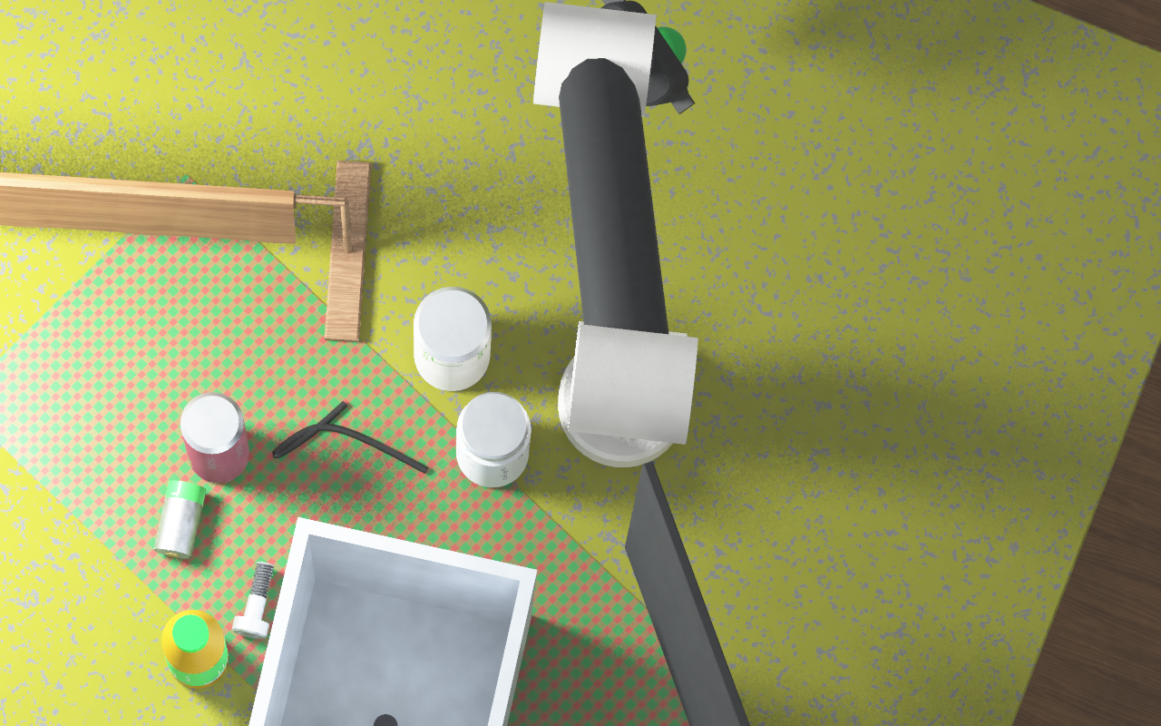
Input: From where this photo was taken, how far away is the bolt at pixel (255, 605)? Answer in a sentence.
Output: The camera's distance to the bolt at pixel (255, 605) comes out to 415 cm.
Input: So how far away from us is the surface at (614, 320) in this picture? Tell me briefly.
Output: The depth at the surface at (614, 320) is 378 cm.
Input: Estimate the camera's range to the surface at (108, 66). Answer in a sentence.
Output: The distance from the camera to the surface at (108, 66) is 427 cm.
